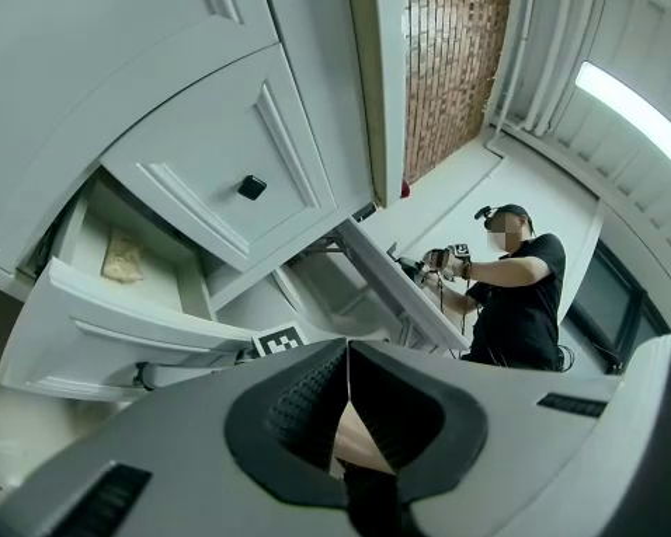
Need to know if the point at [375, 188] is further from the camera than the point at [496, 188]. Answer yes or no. No.
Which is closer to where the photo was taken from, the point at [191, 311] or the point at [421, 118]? The point at [191, 311].
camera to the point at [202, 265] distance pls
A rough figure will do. 41 cm.
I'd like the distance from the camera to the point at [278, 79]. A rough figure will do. 17 cm.
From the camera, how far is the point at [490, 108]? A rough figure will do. 117 cm.
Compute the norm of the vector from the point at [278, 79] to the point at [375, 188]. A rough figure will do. 28 cm.
